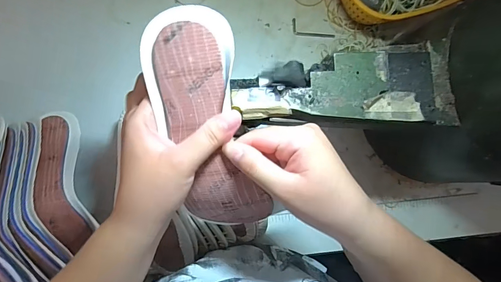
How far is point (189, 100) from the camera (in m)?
0.266
